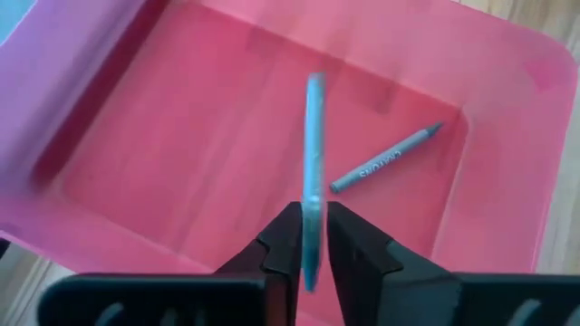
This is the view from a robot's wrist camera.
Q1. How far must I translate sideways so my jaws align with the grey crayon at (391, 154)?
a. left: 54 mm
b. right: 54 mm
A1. b. right: 54 mm

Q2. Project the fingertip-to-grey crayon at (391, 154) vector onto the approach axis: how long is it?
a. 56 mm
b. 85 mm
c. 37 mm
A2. b. 85 mm

